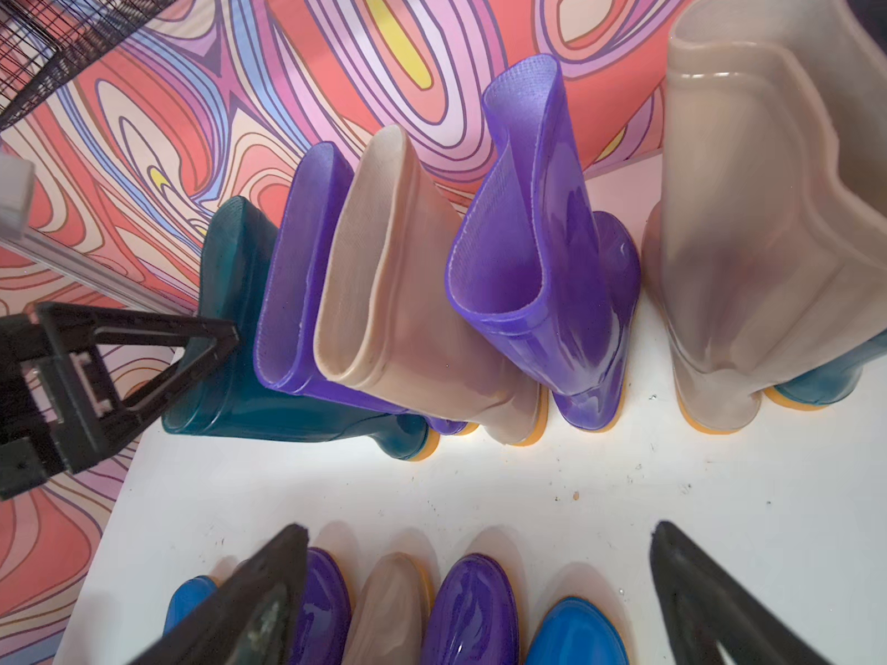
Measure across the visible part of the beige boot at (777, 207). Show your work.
Actual size ≈ 14.2 cm
Opposite edges: (669, 46), (866, 339)
Size in pixels = √((866 − 669)² + (339 − 46)²) = 353 px
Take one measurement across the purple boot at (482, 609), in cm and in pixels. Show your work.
Actual size ≈ 7.2 cm
Opposite edges: (432, 609), (515, 609)
Size in pixels = 515 − 432 = 83 px
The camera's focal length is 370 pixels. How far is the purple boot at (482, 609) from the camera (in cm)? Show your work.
Depth = focal length × actual size ÷ size in pixels = 370 × 7.2 ÷ 83 = 32.1 cm
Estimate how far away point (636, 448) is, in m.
0.357
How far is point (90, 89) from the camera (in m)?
0.469
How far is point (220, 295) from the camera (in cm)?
25.1
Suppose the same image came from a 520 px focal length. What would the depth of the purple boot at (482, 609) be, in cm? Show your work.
Depth = focal length × actual size ÷ size in pixels = 520 × 7.2 ÷ 83 = 45.1 cm
